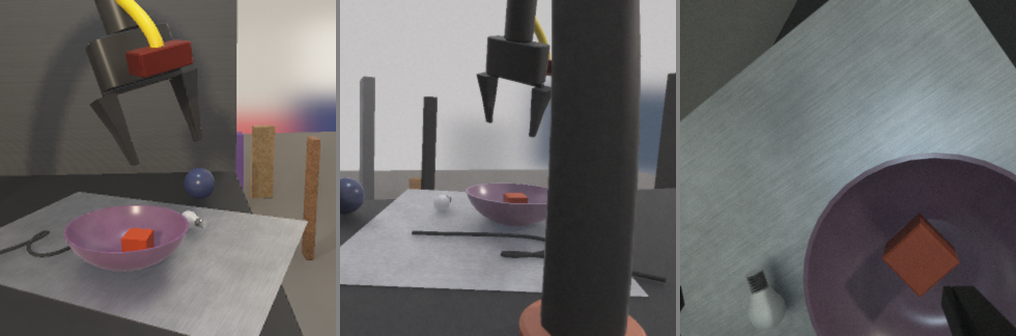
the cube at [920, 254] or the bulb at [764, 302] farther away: bulb
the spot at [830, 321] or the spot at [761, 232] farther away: spot at [761, 232]
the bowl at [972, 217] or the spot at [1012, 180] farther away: bowl at [972, 217]
